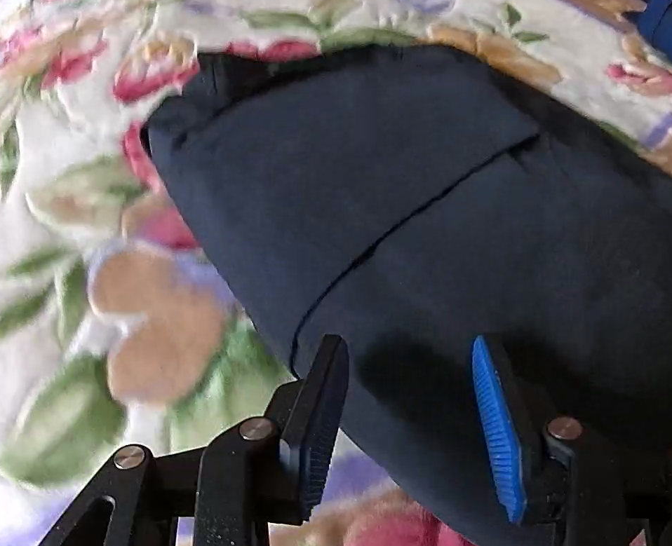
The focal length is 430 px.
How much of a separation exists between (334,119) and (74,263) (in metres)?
0.18

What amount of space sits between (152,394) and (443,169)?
0.17 m

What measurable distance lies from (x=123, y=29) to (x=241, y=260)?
445 mm

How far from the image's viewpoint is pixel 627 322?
11.8cm

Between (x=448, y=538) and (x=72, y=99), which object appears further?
(x=72, y=99)

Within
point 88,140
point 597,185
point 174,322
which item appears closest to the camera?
point 597,185

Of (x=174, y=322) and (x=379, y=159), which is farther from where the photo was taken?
(x=174, y=322)

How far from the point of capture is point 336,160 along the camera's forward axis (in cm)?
18.4

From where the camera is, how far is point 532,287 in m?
0.13

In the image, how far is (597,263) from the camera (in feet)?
0.43

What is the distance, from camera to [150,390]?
191 mm

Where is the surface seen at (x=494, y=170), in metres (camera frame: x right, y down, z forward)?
(0.063, -0.041, 0.163)

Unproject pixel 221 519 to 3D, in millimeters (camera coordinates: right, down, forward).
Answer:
(-20, 39, 59)

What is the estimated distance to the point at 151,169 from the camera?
286mm

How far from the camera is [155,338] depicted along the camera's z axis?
0.21 metres

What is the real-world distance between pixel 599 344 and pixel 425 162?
100 mm

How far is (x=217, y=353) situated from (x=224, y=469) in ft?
0.45

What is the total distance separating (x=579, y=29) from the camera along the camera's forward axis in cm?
39.0

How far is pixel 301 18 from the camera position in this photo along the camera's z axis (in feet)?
1.36

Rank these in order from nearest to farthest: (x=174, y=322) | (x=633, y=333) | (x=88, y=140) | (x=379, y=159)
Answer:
(x=633, y=333)
(x=379, y=159)
(x=174, y=322)
(x=88, y=140)

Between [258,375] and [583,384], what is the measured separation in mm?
137

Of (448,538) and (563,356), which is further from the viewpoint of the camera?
(448,538)

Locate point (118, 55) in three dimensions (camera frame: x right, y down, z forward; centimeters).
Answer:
(-24.9, -22.7, 38.9)
